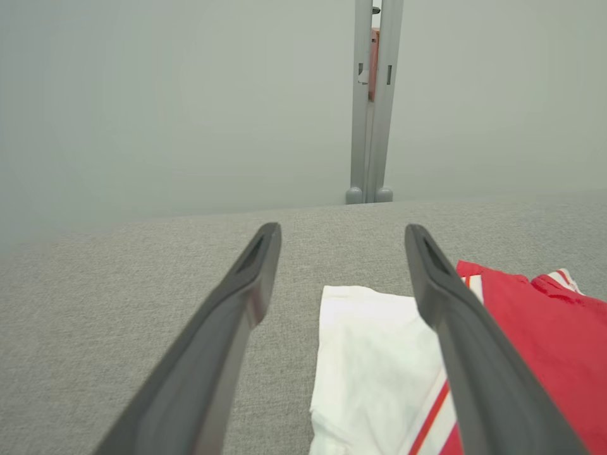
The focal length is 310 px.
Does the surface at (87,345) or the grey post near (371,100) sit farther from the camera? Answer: grey post near (371,100)
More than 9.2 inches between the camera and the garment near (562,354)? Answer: Nope
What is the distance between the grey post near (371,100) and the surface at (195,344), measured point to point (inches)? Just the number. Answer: 24.5
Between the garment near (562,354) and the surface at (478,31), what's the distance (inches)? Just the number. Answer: 23.5
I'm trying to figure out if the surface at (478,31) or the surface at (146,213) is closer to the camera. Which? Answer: surface at (478,31)
